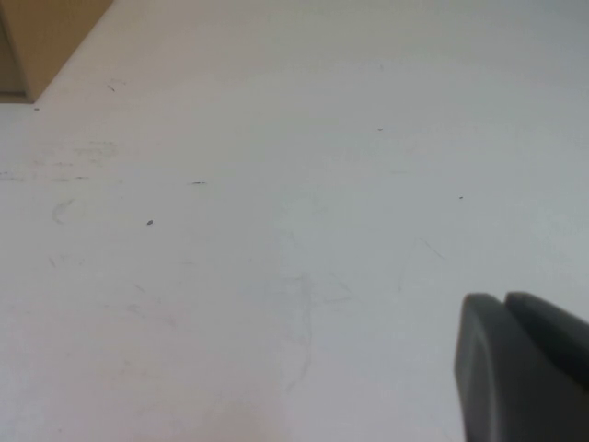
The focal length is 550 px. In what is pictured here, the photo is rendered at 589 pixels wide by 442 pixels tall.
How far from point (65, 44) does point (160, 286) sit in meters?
0.31

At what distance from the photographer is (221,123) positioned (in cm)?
43.4

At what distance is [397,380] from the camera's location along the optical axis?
26.1cm

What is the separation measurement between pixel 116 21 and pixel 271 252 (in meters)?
0.39

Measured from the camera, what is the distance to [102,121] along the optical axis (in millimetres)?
439

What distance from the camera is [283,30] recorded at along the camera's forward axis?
1.859 ft

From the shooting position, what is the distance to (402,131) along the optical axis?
16.63 inches

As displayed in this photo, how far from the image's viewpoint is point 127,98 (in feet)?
1.52

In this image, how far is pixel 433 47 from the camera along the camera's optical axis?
1.747ft

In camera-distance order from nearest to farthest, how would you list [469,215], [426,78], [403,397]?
[403,397], [469,215], [426,78]

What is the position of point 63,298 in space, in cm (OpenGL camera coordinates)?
(-12.0, -3.9, -30.1)

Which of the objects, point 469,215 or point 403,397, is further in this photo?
point 469,215

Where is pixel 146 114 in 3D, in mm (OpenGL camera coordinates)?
(-112, 90, -445)

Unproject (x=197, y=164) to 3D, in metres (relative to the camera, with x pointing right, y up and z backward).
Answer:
(-0.063, 0.045, -0.394)

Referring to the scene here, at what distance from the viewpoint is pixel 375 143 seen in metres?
0.41

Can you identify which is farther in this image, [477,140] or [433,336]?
[477,140]

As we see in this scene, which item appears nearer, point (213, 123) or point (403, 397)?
point (403, 397)

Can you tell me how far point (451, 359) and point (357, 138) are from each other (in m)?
0.20

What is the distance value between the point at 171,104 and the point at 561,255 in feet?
1.01

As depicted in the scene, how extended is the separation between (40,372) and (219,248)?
11.4cm

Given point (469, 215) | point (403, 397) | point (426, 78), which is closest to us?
point (403, 397)

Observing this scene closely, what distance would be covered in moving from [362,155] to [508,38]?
25.4 centimetres

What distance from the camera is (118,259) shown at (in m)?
0.32
